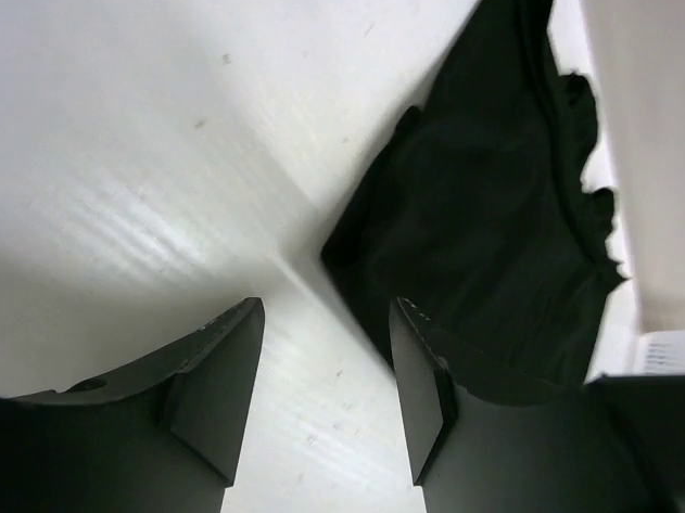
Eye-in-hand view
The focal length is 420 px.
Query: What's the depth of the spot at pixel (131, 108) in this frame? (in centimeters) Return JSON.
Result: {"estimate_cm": 12.0}
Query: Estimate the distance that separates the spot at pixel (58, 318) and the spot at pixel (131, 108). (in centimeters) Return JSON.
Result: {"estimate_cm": 6.1}
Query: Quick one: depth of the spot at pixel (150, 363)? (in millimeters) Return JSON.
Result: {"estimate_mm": 87}
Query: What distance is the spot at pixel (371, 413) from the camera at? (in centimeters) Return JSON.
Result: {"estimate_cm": 20.8}
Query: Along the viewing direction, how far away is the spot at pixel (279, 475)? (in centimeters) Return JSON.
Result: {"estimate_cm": 16.8}
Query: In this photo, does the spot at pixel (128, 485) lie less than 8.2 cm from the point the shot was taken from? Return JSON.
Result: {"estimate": true}
